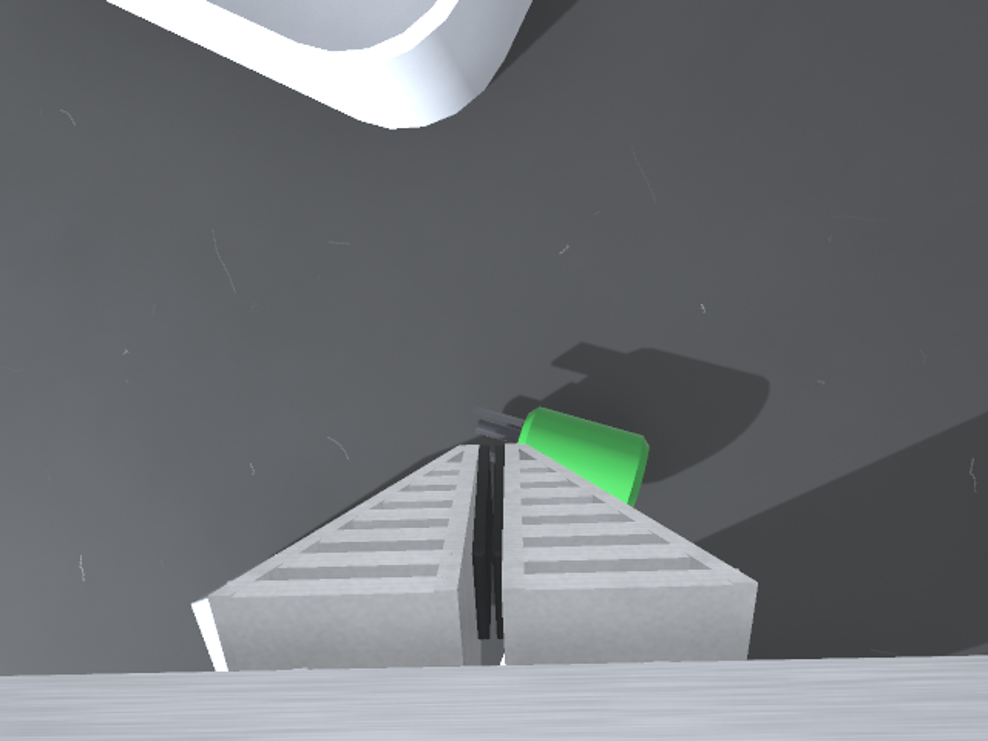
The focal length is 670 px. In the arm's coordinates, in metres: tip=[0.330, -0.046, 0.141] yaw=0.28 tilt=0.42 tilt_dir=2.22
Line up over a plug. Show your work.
Plug: pixel (578, 446)
Going straight down, the gripper lands at: (547, 427)
Error right in the image ~ 0.009 m
Error up in the image ~ -0.006 m
Image right, in the arm's axes = (cos(yaw), sin(yaw)) = (cos(0.28), sin(0.28)) = (0.961, 0.276)
Image up, in the arm's axes = (-sin(yaw), cos(yaw)) = (-0.276, 0.961)
Move = error right * image right + error up * image up = 0.009 * (0.961, 0.276) + (-0.006) * (-0.276, 0.961) = (0.010, -0.003) m
New position = tip + move = (0.330, -0.046) + (0.010, -0.003) = (0.340, -0.049) m
Distance to move = sqrt(0.010**2 + (-0.003)**2) = 0.010 m
Already lined up (within 0.02 m)? 0.010 < 0.02, so yes
